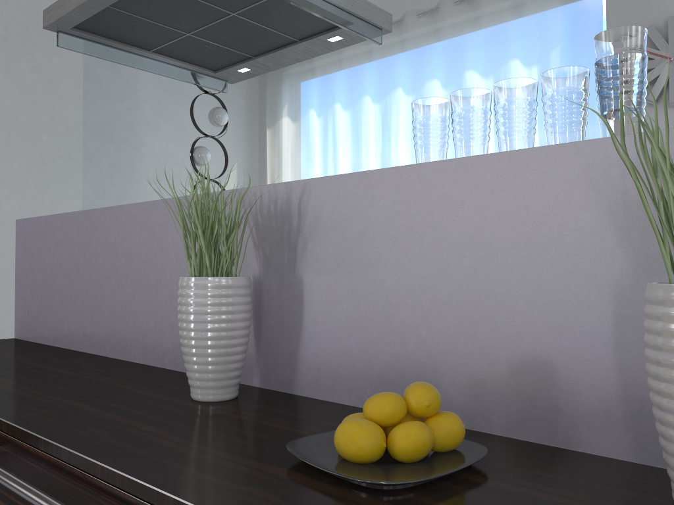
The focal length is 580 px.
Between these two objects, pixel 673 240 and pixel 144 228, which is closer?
pixel 673 240

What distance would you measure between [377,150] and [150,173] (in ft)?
6.32

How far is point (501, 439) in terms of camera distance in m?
0.89

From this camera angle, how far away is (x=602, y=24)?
12.0 feet

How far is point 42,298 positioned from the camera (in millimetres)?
2035

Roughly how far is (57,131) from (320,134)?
2.27 metres

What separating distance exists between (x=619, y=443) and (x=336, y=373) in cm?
52

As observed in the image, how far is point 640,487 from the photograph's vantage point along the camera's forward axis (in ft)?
2.29

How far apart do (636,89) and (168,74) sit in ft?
7.24

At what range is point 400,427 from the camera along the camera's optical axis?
755 mm

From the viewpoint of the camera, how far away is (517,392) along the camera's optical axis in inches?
35.4

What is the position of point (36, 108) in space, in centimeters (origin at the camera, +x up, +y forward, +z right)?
(85, 342, -176)

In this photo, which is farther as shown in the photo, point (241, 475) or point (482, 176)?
point (482, 176)

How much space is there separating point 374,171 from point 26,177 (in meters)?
2.96

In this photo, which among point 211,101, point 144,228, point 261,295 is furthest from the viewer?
point 211,101

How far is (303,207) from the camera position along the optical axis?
3.95ft

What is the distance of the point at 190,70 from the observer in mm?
2693

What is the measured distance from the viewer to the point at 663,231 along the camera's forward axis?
0.66 meters

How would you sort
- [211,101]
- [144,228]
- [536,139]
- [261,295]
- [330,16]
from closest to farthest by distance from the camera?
[261,295] → [144,228] → [330,16] → [536,139] → [211,101]

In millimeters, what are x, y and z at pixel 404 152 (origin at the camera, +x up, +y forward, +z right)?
(783, 4584, 530)

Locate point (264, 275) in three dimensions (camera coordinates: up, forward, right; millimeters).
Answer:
(-50, 1280, -158)

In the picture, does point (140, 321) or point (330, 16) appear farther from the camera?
point (330, 16)

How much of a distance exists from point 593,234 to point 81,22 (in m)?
2.05
